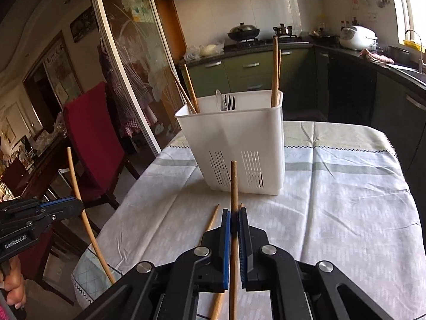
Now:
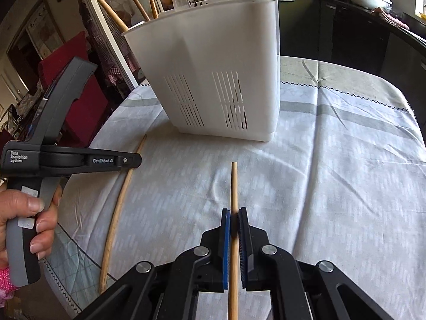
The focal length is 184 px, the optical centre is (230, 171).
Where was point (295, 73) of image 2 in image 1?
[295, 137]
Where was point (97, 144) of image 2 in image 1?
[136, 195]
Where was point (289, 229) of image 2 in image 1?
[295, 251]
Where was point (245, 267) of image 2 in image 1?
on the gripper
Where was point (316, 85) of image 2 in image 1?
[312, 146]
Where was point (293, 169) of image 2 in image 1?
[296, 212]
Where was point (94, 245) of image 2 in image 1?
hidden
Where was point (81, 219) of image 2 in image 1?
[126, 253]
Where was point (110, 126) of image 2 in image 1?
[146, 180]
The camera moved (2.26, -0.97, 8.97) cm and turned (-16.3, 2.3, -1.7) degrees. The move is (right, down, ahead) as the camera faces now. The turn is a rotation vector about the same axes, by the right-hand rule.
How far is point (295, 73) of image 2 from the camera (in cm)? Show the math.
Match in image 1: (295, 137)
Lens distortion: too large to triangulate
Depth ≈ 28.7 cm
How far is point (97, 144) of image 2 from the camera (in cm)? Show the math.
Match in image 1: (136, 195)
Lens distortion: too large to triangulate
Depth ≈ 28.6 cm
